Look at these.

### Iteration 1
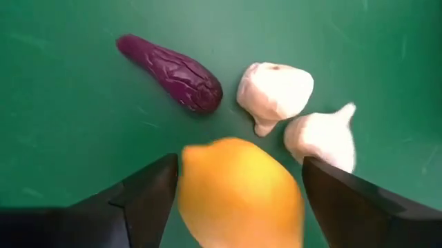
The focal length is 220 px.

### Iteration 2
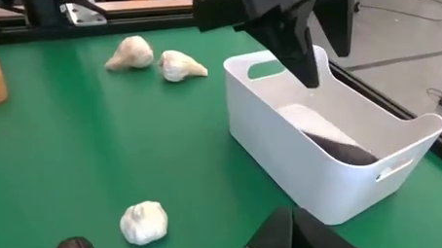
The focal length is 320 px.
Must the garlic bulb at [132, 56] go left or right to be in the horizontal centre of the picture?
right
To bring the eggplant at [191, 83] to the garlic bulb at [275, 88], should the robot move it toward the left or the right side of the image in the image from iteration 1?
right
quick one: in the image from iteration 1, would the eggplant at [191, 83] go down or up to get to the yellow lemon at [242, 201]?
down
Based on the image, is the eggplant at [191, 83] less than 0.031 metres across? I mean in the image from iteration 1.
yes
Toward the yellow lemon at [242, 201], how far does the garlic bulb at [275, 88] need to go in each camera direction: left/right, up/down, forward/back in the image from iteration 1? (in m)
left: 0.02 metres, down: 0.05 metres and back: 0.02 metres
